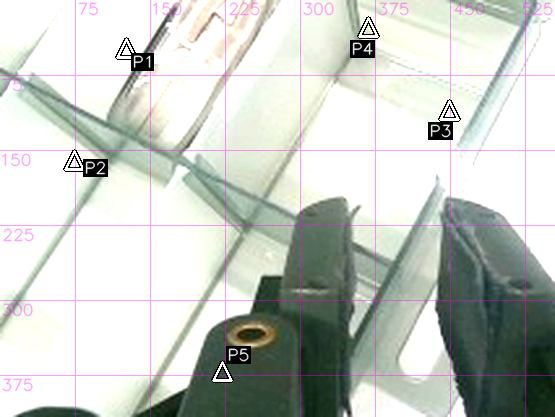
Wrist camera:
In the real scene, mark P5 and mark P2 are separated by 11.4 centimetres, point to point.
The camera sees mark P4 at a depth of 16.4 centimetres.
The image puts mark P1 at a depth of 16.0 centimetres.
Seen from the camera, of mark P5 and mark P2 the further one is mark P2.
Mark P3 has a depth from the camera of 15.1 centimetres.
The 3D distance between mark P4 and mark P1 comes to 6.7 centimetres.
